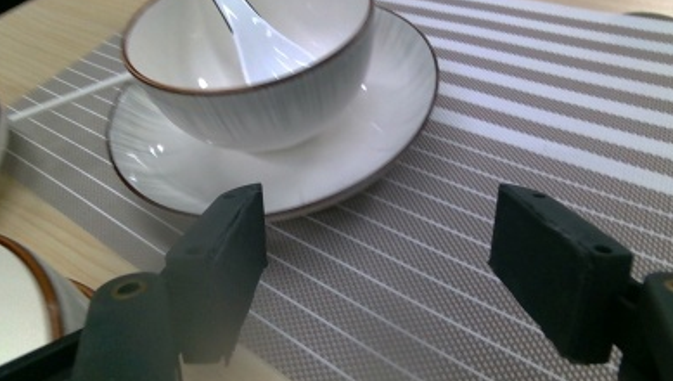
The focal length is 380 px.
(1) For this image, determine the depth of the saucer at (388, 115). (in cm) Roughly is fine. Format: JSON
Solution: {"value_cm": 21}
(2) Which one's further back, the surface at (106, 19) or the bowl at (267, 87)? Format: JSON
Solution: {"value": "surface at (106, 19)"}
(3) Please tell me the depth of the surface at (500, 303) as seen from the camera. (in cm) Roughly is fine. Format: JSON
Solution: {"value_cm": 15}
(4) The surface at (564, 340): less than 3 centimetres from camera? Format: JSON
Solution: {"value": false}
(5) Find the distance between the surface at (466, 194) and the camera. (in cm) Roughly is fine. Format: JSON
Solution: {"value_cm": 18}
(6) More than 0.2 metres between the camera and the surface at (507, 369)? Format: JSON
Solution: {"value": false}
